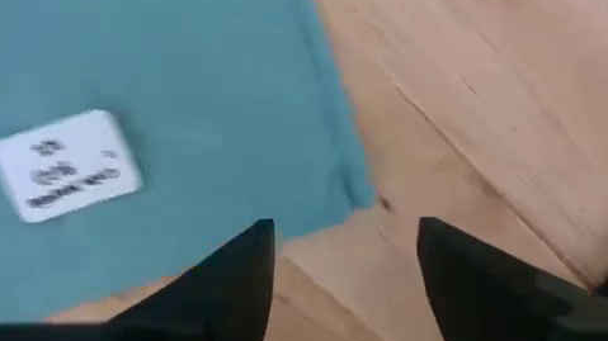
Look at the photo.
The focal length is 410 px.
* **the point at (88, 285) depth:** 17.6cm
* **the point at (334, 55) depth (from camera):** 17.0cm
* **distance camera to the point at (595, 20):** 18.0cm
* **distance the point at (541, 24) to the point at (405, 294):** 13.6cm
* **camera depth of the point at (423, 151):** 18.2cm
